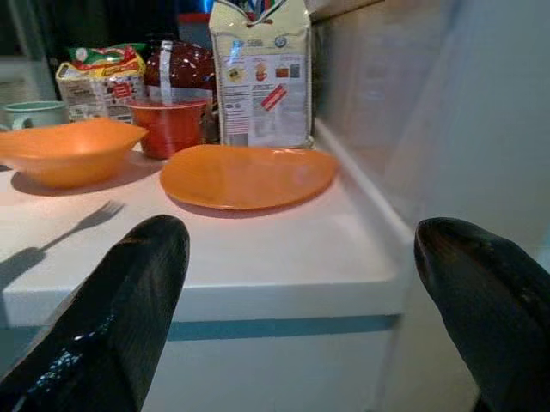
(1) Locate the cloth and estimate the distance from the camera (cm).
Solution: I can't see the cloth here.
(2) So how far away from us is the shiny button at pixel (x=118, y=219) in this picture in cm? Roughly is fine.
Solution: I can't spot any shiny button.
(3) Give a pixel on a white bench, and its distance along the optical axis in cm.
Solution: (x=284, y=248), 30 centimetres
